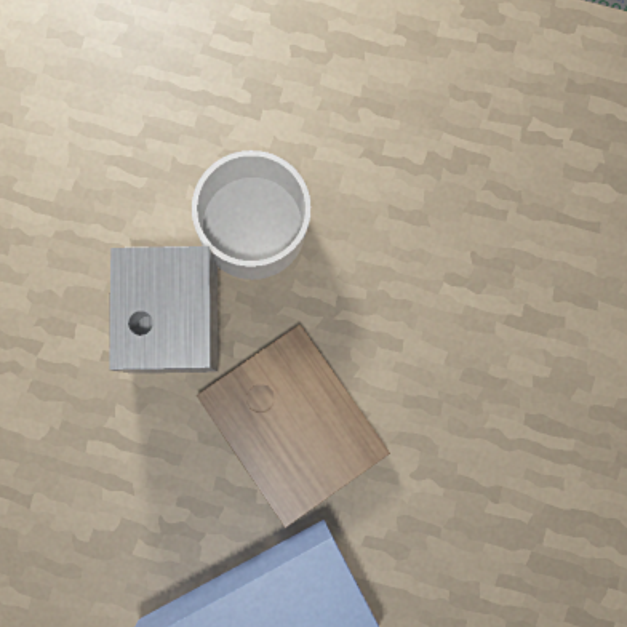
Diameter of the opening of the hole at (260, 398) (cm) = 2.4
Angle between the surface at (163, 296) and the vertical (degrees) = 90
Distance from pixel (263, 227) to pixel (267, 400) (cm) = 15.0
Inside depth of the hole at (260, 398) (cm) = 0.4
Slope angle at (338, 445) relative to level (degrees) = 0
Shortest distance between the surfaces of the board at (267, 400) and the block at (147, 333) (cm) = 0.7
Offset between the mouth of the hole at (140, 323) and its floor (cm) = 3.1
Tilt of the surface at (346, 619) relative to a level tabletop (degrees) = 0
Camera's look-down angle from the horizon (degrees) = 81
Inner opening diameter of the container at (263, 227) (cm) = 8.7
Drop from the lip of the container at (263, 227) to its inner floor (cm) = 5.0
